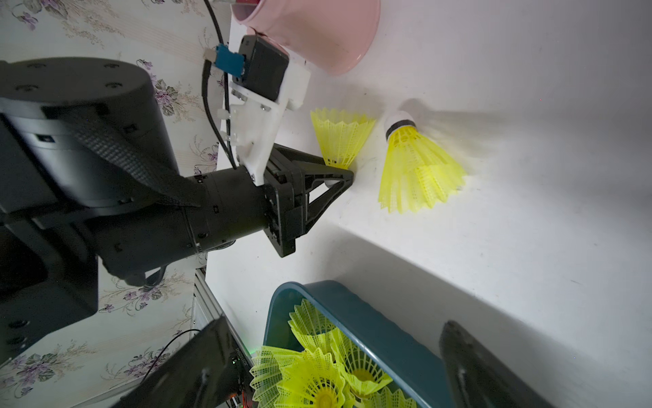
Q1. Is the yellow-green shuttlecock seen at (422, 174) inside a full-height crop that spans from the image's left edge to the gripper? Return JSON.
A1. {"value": "no"}

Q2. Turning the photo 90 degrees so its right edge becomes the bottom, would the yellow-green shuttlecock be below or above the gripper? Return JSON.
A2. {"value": "below"}

